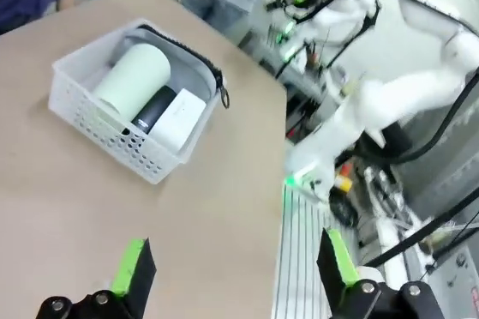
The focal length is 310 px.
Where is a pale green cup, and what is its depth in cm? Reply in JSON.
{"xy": [133, 77], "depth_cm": 42.6}
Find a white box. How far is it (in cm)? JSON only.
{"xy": [178, 115], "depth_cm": 44.0}
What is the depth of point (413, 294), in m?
0.079
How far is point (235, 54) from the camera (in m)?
0.950
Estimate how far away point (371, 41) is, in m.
2.968
